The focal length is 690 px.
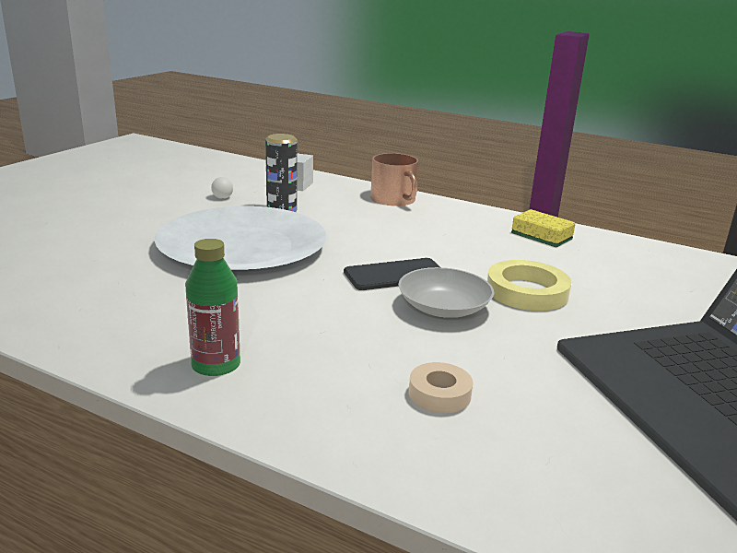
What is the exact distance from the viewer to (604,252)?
112.5 cm

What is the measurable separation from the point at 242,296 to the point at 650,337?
0.522 metres

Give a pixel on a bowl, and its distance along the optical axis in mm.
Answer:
(446, 291), 955 mm

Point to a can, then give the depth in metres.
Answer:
(281, 171), 1.169 metres

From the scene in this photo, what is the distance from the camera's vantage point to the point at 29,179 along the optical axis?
4.354 feet

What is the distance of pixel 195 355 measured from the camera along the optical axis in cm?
74.8

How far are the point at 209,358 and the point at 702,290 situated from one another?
710 mm

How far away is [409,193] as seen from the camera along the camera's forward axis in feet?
4.208

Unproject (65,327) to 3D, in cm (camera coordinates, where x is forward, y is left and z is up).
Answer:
(83.1, 36.3, -6.1)

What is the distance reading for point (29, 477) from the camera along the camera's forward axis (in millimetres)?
1636

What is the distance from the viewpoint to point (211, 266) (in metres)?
0.711

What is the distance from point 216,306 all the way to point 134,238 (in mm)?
436

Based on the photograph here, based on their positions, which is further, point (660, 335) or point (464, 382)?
point (660, 335)

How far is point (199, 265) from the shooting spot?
71.2 cm

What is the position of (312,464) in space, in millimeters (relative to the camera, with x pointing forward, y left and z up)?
(630, 51, -171)

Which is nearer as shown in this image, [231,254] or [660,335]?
[660,335]

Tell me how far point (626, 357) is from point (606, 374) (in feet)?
0.175

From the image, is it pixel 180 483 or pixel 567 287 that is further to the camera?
pixel 180 483

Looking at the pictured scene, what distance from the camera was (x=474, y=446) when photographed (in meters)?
0.664
